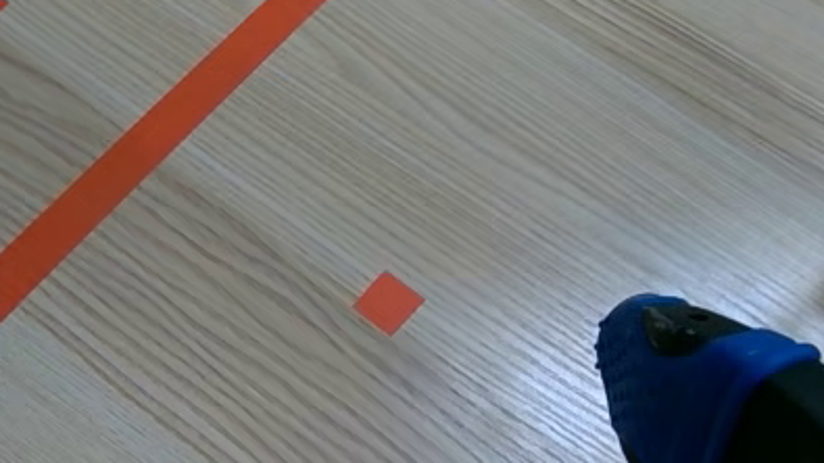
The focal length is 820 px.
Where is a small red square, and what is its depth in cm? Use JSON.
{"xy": [391, 305], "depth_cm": 31.7}
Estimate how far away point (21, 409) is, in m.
0.289
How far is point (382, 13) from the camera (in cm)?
37.0
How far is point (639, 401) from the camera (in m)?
0.106
